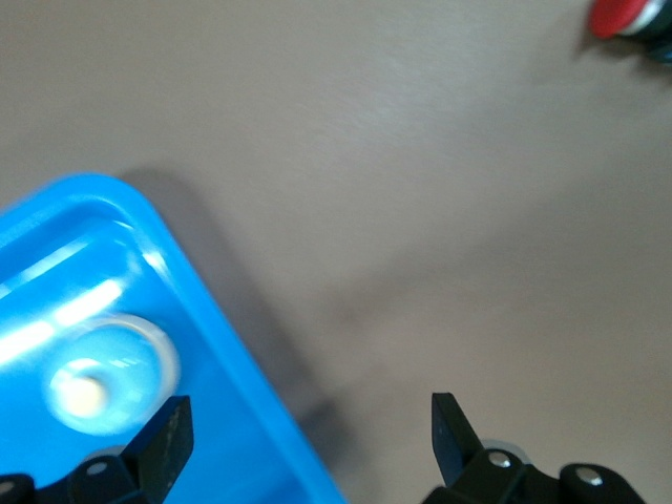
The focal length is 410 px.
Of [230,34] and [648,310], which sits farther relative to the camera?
[648,310]

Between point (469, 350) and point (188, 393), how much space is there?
0.17 meters

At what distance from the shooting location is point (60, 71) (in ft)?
0.74

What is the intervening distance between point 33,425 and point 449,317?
0.847ft

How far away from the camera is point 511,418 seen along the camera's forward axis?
25.8 cm

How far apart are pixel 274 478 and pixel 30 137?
0.808ft

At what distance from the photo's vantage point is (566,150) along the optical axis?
246 millimetres

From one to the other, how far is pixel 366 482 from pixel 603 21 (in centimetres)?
30.8

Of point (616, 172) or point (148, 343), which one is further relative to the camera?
point (616, 172)

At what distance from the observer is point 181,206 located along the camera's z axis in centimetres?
23.5

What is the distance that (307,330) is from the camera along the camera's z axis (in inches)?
9.66

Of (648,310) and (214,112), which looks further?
(648,310)

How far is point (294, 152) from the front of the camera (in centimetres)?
23.7

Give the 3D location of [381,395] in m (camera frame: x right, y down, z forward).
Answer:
(0.027, 0.088, 0.251)

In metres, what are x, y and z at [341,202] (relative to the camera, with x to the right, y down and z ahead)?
(0.002, -0.030, 0.241)

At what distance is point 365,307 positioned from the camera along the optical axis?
0.808 ft

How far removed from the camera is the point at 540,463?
26.2cm

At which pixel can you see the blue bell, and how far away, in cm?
(100, 381), 20.0 cm
